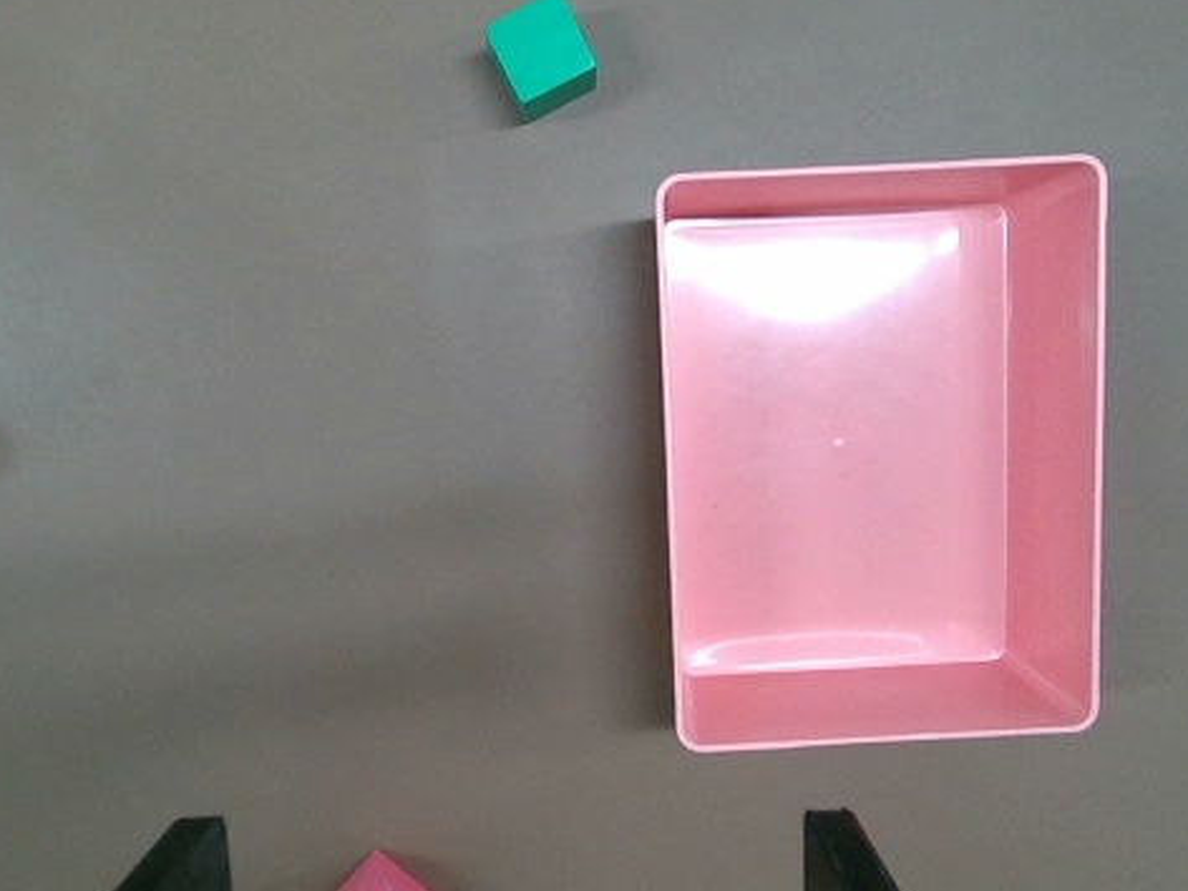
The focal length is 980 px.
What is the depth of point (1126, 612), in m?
0.645
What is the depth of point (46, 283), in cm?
61.6
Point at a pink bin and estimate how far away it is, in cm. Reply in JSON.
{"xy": [882, 330], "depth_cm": 61.9}
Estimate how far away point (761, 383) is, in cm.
62.4
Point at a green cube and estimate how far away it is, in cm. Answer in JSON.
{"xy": [539, 46], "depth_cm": 55.4}
